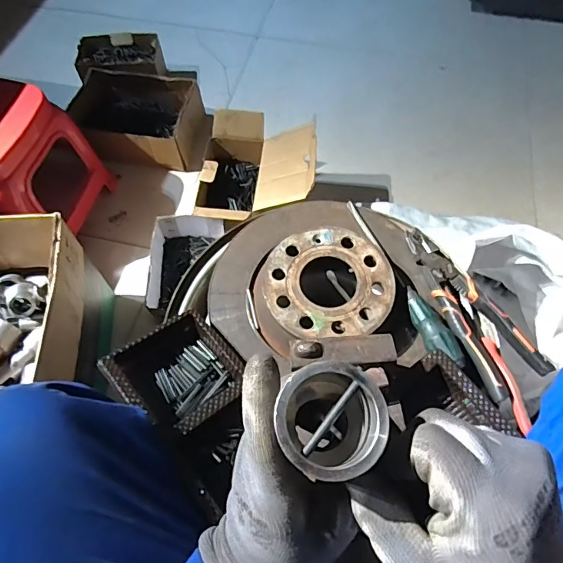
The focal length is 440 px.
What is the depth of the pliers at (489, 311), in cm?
51.6
